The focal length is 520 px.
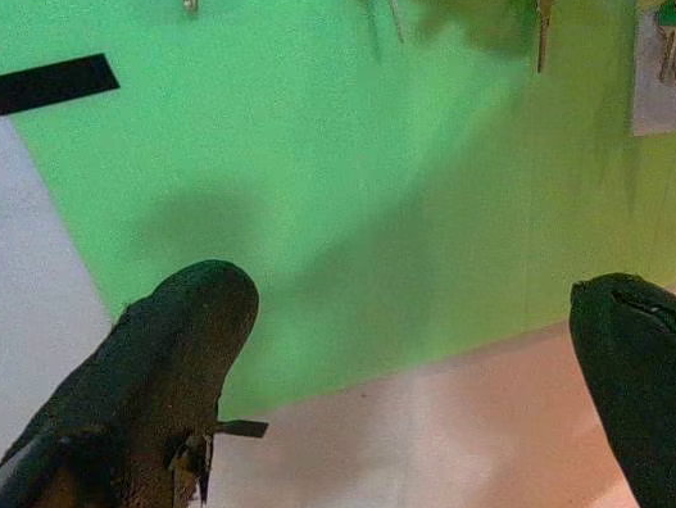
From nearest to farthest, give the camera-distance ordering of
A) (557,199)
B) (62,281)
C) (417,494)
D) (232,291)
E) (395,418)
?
(232,291) → (62,281) → (557,199) → (395,418) → (417,494)

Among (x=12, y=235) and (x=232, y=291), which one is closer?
(x=232, y=291)

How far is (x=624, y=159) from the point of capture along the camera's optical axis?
1.214 feet

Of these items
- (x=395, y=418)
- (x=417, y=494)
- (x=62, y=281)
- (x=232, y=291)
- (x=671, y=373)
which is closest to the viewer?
(x=671, y=373)

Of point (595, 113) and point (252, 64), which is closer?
point (252, 64)

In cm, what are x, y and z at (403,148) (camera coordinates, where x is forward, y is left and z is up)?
(32.3, -4.1, 6.6)

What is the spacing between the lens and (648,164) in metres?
0.38

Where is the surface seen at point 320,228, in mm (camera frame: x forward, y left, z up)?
(340, 11, 16)

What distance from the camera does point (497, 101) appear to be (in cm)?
32.1

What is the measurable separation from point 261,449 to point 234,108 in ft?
0.94

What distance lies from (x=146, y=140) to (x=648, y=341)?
266 millimetres

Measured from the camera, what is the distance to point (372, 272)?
37.0cm

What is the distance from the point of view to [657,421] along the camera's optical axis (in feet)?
0.23

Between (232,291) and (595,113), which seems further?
(595,113)

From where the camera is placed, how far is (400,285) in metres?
0.38

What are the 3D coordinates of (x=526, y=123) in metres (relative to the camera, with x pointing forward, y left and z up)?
(0.334, -0.123, 0.085)

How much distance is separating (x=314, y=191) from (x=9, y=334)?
205 millimetres

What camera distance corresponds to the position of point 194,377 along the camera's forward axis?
75 millimetres

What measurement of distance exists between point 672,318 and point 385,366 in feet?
1.18

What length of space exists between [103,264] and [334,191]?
145 mm

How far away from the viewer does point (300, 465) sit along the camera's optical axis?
465mm

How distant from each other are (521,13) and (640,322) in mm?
268

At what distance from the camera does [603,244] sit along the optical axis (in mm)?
412
